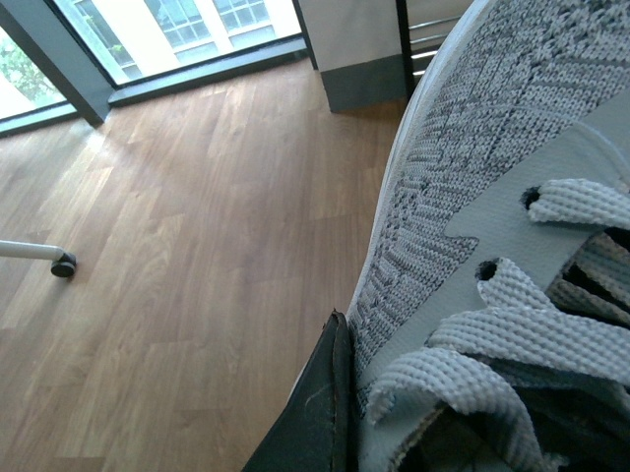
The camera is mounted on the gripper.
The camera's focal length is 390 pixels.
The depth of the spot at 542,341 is 6 centimetres.
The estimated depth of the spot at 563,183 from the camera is 6 centimetres.
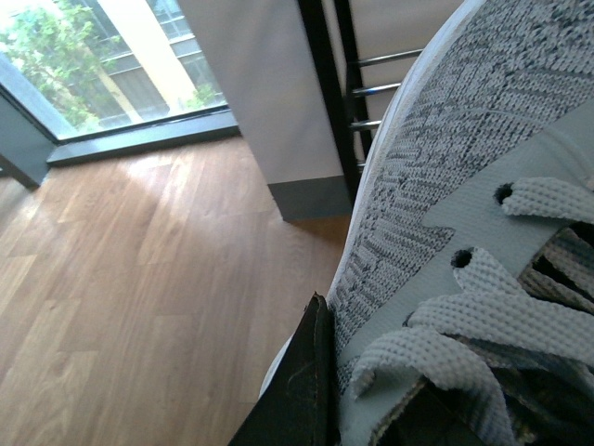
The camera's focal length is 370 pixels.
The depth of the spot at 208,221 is 85 centimetres.
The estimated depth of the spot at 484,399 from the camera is 6 centimetres.
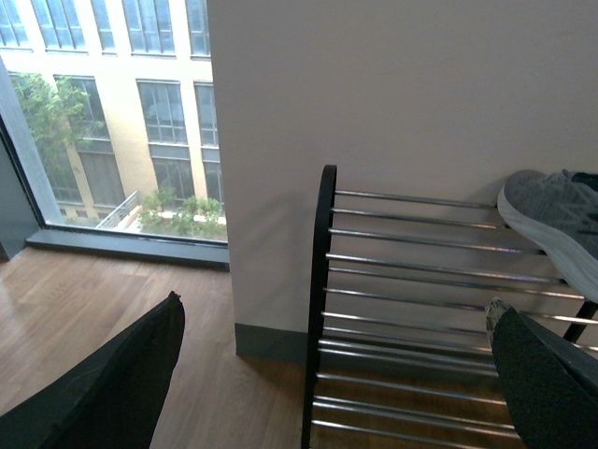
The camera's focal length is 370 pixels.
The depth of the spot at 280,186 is 62 centimetres.
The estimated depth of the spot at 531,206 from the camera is 48 centimetres.
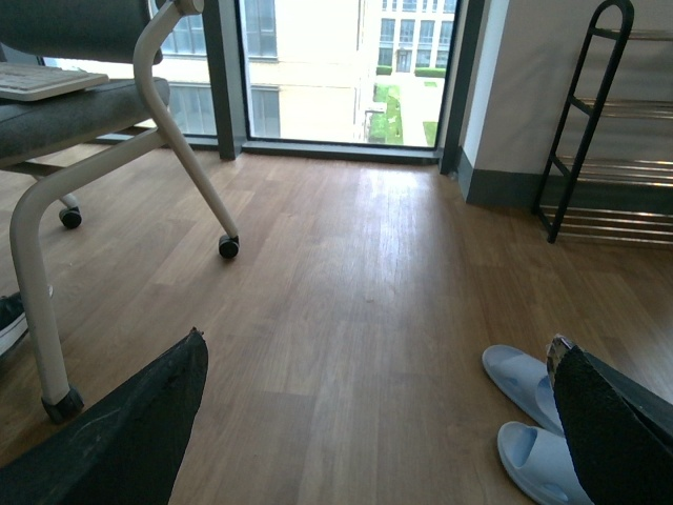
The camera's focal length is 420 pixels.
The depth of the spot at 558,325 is 84 centimetres.
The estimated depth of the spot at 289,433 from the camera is 64 centimetres.
